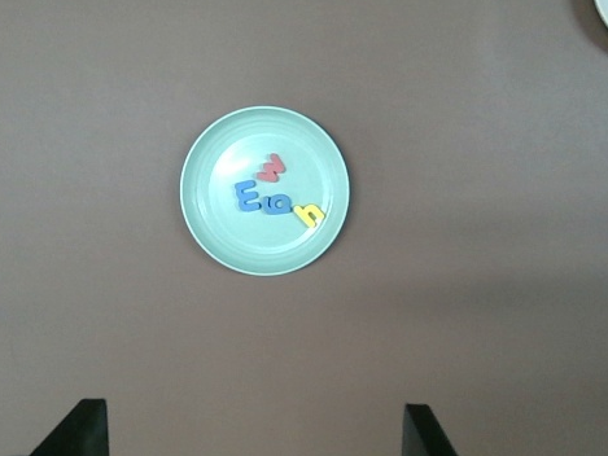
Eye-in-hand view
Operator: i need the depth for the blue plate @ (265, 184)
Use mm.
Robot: 611 millimetres
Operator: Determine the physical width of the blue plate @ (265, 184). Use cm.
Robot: 19.9 centimetres
